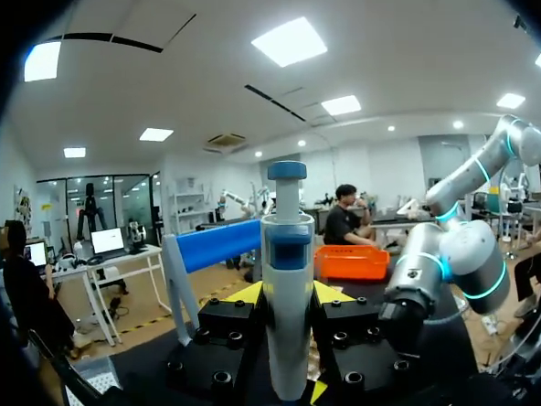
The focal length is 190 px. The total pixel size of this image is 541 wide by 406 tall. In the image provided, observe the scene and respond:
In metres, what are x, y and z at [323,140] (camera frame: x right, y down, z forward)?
(1.374, -1.653, 4.770)

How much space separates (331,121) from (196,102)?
2709mm

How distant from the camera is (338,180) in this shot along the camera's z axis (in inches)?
210.75

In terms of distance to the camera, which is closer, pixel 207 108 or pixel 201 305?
pixel 201 305

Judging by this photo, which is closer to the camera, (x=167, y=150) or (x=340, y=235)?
(x=340, y=235)

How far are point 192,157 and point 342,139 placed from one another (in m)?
4.068

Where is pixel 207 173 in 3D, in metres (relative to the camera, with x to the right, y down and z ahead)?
(-1.794, -0.852, 5.320)

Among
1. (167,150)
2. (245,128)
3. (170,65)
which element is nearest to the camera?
(170,65)

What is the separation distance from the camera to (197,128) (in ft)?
11.260

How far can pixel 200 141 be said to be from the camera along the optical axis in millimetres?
4158

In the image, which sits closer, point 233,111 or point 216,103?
point 216,103

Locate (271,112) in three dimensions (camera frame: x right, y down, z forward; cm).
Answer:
(0.1, -161.1, 321.5)

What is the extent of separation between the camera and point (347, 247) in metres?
0.768

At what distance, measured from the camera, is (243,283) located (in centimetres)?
247.3

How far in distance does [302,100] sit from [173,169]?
11.630 ft

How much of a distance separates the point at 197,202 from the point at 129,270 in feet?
8.575

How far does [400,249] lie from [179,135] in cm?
438.9

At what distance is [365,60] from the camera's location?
65.46 inches

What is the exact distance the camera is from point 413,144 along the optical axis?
13.335 feet

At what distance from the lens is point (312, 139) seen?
4703 mm

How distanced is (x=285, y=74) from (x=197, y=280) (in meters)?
3.135

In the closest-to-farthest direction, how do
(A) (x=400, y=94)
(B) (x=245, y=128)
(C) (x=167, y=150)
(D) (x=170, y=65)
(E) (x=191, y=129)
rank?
(D) (x=170, y=65) < (A) (x=400, y=94) < (E) (x=191, y=129) < (B) (x=245, y=128) < (C) (x=167, y=150)

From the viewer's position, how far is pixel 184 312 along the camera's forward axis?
1706 mm
